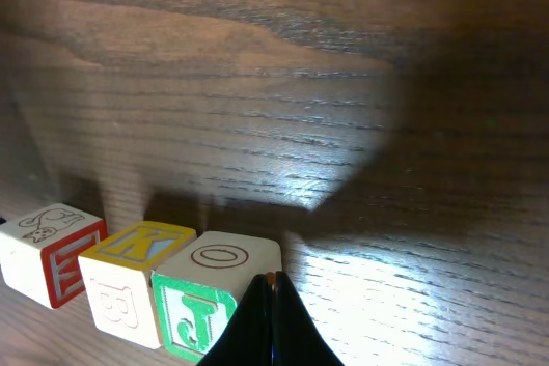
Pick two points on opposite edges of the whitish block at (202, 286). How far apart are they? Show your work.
Actual size: about 3.8 cm
Opposite edges: (162, 332), (246, 237)
Size in the image = sqrt((246 - 162)^2 + (332 - 237)^2) = 127 px
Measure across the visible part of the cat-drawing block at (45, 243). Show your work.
Actual size: about 4.0 cm
Opposite edges: (24, 294), (62, 204)
Size in the image = sqrt((62 - 24)^2 + (294 - 204)^2) = 98 px
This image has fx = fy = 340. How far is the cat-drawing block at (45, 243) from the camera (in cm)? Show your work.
Depth = focal length * actual size / size in the image = 340 * 4.0 / 98 = 13.9 cm
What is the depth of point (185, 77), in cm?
10.8
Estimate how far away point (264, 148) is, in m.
0.10
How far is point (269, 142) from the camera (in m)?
0.10
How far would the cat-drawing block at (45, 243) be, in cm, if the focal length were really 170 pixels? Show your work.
Depth = focal length * actual size / size in the image = 170 * 4.0 / 98 = 6.9 cm
